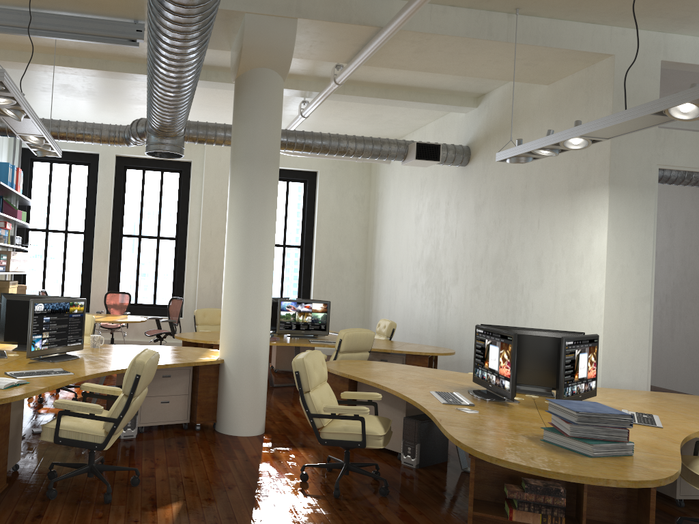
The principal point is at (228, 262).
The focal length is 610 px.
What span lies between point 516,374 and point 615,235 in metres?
2.81

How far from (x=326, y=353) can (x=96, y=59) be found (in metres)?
7.72

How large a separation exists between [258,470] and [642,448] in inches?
106

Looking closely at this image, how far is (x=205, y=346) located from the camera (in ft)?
26.6

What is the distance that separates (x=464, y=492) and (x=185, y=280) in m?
8.45

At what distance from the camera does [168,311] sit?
1078cm

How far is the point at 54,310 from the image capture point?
18.0ft

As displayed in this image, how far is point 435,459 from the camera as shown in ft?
17.9

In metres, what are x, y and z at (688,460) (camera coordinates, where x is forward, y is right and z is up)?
(4.19, 3.18, -1.37)

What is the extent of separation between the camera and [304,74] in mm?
8379

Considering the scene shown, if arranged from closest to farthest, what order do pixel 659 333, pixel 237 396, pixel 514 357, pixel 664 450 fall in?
pixel 664 450, pixel 514 357, pixel 237 396, pixel 659 333

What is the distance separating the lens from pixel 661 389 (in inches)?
423

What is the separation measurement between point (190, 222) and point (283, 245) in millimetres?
2127

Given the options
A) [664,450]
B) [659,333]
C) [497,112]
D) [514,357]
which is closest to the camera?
[664,450]

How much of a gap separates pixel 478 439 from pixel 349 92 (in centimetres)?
631

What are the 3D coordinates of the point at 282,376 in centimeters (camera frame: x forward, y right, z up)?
(980, 88, -186)

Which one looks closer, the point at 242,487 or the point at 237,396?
the point at 242,487

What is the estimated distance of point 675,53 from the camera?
6444 mm

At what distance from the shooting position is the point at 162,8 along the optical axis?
408 centimetres

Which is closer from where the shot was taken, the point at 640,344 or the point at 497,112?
the point at 640,344

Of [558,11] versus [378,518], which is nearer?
[378,518]

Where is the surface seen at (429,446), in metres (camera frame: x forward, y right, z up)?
(5.40, 1.79, -1.65)

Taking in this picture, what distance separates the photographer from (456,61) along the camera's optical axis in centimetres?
680
